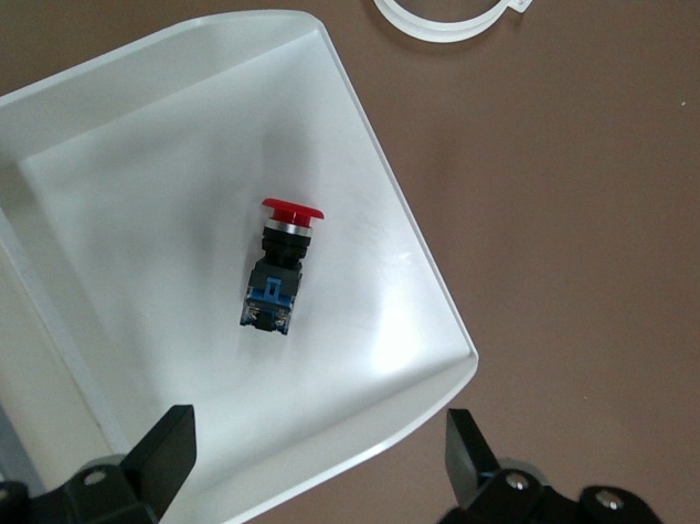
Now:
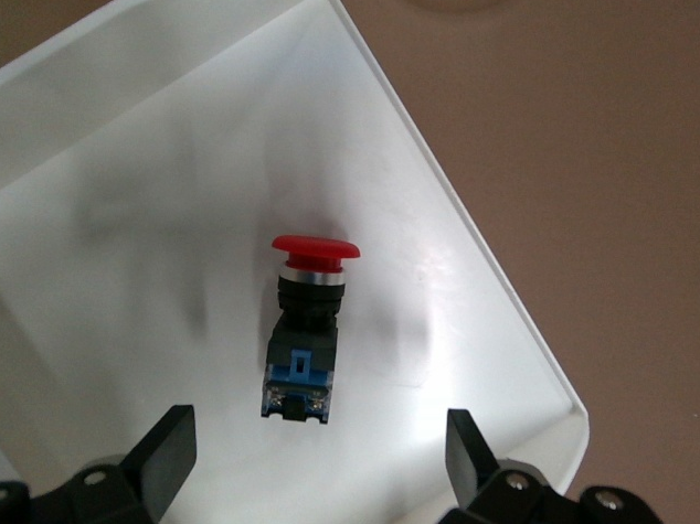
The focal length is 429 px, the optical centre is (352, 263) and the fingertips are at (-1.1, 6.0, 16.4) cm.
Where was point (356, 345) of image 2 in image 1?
[315, 289]
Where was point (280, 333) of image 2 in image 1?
[261, 265]
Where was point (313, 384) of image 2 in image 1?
[280, 304]
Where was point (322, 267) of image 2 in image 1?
[296, 222]
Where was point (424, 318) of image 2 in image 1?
[367, 276]
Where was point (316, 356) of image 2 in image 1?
[284, 284]
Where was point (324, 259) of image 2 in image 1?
[298, 215]
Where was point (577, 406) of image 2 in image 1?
[473, 352]
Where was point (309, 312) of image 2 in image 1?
[283, 253]
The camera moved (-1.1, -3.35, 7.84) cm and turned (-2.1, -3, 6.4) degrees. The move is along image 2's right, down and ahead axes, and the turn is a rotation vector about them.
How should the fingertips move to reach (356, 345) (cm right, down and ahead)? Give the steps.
In image 1: (315, 289)
Lens distortion: small
Without the rotation = (315, 289) rotated by (2.1, 3, -6.4) degrees = (340, 276)
Disparity in y = 276 − 345 = -69 px
Pixels from centre = 276 − 263 = 13 px
Depth = (focal length × move down − pixels from centre × move ahead) ÷ disparity = (429 × (-3.35) − 13 × 7.84) ÷ (-69) = (-1437.15 − 101.92) ÷ (-69) = -1539.07 ÷ (-69) = 22.3 cm
Right of the camera = (x − centre x) × depth ÷ focal length = (356 − 352) × 22.3 ÷ 429 = 0.2 cm
Down from the camera = (y − centre y) × depth ÷ focal length = (345 − 263) × 22.3 ÷ 429 = 4.3 cm
From the fingertips = (right, down, depth) − fingertips = (0.2, 4.3, 22.3) − (-1.1, 6.0, 16.4) = (1.3, -1.7, 5.9) cm
Would closing now pinch that exact spot? no
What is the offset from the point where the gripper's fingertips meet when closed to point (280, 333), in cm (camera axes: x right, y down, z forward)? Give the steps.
In image 1: (261, 265)
Lens distortion: small
Without the rotation = (261, 265) rotated by (2.1, 3, -6.4) degrees = (284, 258)
Disparity in y = 258 − 333 = -75 px
Pixels from centre = 258 − 263 = -5 px
Depth = (focal length × move down − pixels from centre × move ahead) ÷ disparity = (429 × (-3.35) − (-5) × 7.84) ÷ (-75) = (-1437.15 − (-39.2)) ÷ (-75) = -1397.95 ÷ (-75) = 18.6 cm
Right of the camera = (x − centre x) × depth ÷ focal length = (280 − 352) × 18.6 ÷ 429 = -3.1 cm
Down from the camera = (y − centre y) × depth ÷ focal length = (333 − 263) × 18.6 ÷ 429 = 3.0 cm
From the fingertips = (right, down, depth) − fingertips = (-3.1, 3.0, 18.6) − (-1.1, 6.0, 16.4) = (-2.0, -3.0, 2.2) cm
Would closing now pinch that exact spot? no
